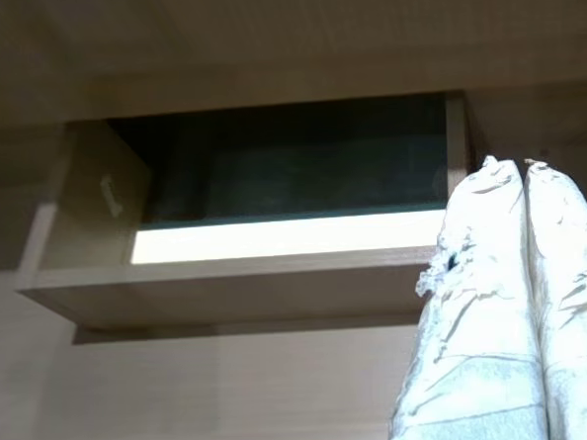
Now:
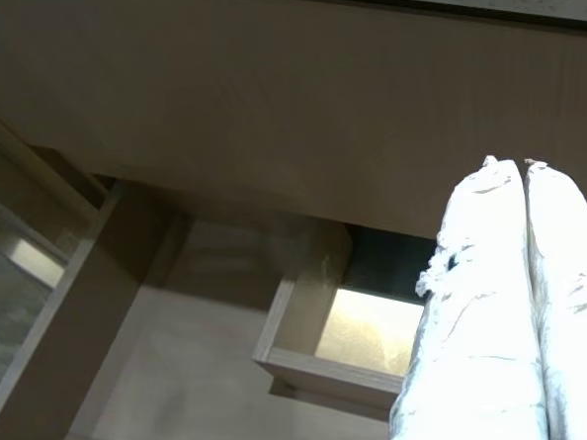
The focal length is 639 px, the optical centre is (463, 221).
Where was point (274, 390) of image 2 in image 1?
[79, 339]
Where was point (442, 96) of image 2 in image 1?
out of view
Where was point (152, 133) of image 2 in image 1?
out of view
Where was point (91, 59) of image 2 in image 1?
out of view
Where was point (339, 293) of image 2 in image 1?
[143, 231]
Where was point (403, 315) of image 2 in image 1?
[220, 231]
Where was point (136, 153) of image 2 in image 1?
out of view
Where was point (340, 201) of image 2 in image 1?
[59, 71]
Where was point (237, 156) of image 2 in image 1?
out of view
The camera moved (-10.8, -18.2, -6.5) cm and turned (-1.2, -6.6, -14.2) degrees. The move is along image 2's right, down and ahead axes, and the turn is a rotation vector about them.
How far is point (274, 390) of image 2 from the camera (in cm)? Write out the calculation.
In image 1: (79, 339)
Lens distortion: small
Without the rotation = (79, 339) rotated by (1.2, 6.6, 14.2) degrees = (159, 236)
Shift in y = 236 − 390 = -154 px
Pixels from centre = 236 − 221 = 15 px
Depth = (focal length × move down − pixels from centre × move ahead) ÷ shift = (639 × (-18.2) − 15 × (-6.5)) ÷ (-154) = (-11629.8 − (-97.5)) ÷ (-154) = -11532.3 ÷ (-154) = 74.9 cm
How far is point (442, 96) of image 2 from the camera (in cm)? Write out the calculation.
In image 1: out of view, so can't triangulate
Depth by eye ≈ 42.4 cm
